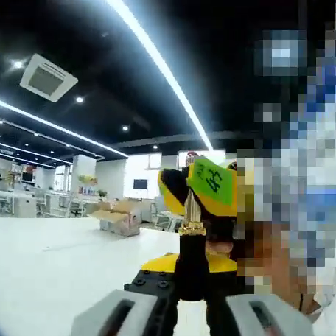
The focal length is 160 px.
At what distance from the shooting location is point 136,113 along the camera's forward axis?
11.624ft

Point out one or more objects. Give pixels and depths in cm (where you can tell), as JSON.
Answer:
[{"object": "white table", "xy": [40, 282]}, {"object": "lipstick", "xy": [191, 244], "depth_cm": 8.2}]

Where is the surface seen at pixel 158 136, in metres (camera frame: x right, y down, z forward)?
(-0.319, -0.984, 4.724)

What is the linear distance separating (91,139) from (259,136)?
5117 millimetres

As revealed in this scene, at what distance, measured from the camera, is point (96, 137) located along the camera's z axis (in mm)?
4784

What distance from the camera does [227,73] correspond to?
2.106m

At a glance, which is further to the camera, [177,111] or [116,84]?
[177,111]

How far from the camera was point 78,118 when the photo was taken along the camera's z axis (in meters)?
3.552

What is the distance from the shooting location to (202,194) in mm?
80

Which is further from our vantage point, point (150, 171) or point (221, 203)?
point (150, 171)

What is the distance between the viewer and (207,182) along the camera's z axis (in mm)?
82

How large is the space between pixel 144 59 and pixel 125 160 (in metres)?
4.640

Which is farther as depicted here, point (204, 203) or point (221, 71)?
point (221, 71)

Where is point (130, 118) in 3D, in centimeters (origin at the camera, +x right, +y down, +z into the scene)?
(-97.5, -126.8, 377.0)

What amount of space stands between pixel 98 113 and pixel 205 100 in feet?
8.363

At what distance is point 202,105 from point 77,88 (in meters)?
2.659

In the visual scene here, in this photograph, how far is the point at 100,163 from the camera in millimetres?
6504

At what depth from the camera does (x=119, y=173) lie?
6.106 m
